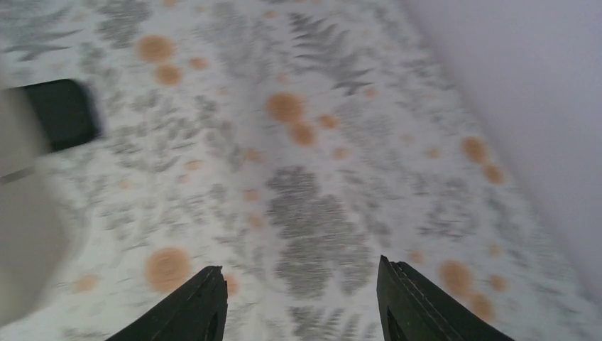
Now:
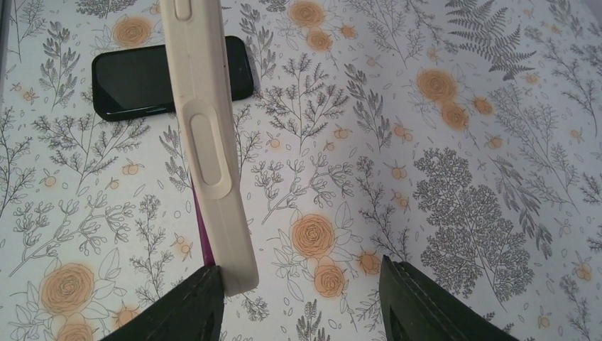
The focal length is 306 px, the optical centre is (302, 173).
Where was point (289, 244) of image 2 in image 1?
[143, 282]
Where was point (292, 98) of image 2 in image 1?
[141, 135]
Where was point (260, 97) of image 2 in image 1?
[108, 138]
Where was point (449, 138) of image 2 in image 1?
[298, 155]
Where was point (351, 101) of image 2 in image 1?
[202, 131]
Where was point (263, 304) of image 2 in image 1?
out of view
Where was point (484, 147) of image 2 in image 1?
[330, 159]
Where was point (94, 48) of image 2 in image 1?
out of view
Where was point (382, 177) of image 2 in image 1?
[236, 202]
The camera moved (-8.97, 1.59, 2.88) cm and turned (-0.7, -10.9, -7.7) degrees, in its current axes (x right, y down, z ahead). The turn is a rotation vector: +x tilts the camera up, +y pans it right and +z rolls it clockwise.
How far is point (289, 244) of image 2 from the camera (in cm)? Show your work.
Match in image 1: (143, 282)
Lens distortion: small
Without the rotation = (143, 282) rotated by (0.7, 10.9, 7.7) degrees = (200, 253)
Parallax in x = 200 - 289 = -89 px
Pixels from centre = 200 - 302 = -102 px
Depth = (focal length * move right - pixels from centre * move ahead) / parallax = (306 * (-8.97) - (-102) * 2.88) / (-89) = (-2744.82 - (-293.76)) / (-89) = -2451.06 / (-89) = 27.5 cm
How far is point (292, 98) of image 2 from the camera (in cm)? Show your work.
Match in image 1: (141, 135)
Lens distortion: small
Without the rotation = (141, 135) rotated by (0.7, 10.9, 7.7) degrees = (215, 118)
Parallax in x = 215 - 292 = -77 px
Pixels from centre = 215 - 302 = -87 px
Depth = (focal length * move right - pixels from centre * move ahead) / parallax = (306 * (-8.97) - (-87) * 2.88) / (-77) = (-2744.82 - (-250.56)) / (-77) = -2494.26 / (-77) = 32.4 cm
